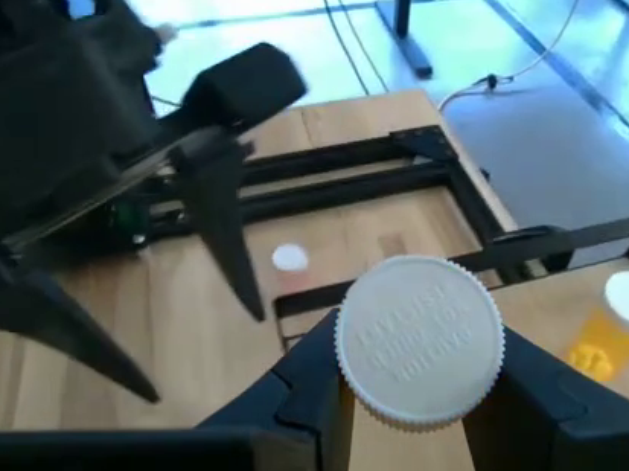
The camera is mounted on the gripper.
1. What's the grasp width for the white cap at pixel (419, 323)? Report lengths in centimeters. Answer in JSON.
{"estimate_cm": 2.6}
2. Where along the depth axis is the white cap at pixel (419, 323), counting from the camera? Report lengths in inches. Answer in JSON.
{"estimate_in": 3.1}
